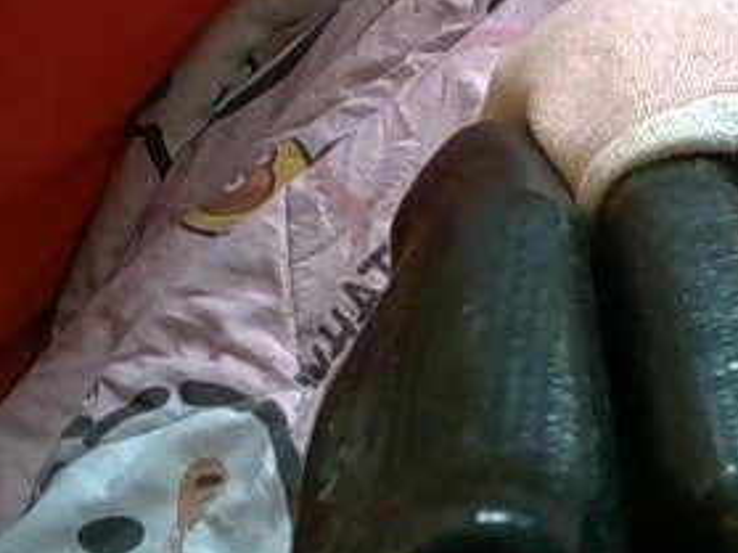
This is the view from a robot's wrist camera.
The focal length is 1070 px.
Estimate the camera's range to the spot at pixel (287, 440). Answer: 419 mm
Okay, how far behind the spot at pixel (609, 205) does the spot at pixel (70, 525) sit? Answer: 360 mm
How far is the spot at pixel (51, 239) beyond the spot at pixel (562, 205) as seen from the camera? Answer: 490 mm
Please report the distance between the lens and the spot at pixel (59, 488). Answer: 443 mm
